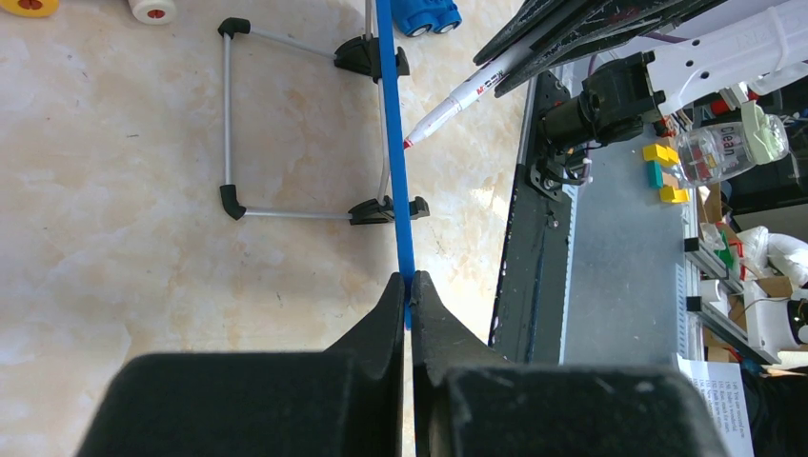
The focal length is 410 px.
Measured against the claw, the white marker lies right.
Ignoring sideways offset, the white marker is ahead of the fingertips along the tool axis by 9 centimetres.
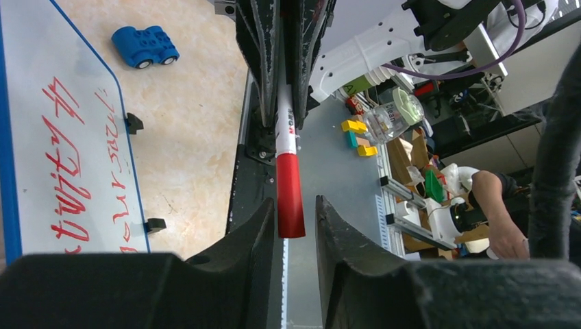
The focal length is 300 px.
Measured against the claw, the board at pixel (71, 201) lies left.
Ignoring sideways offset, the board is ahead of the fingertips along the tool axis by 4 centimetres.
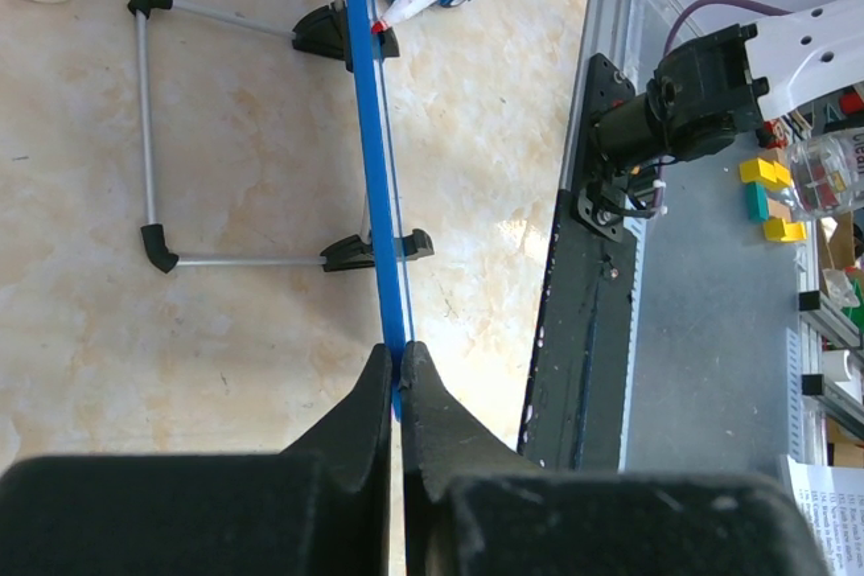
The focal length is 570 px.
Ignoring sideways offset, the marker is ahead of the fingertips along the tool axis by 13 centimetres.
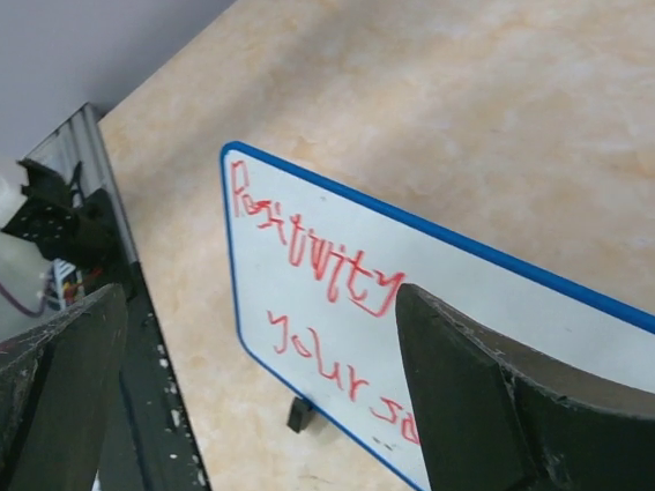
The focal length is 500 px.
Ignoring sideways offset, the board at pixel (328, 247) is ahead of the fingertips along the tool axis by 11 centimetres.
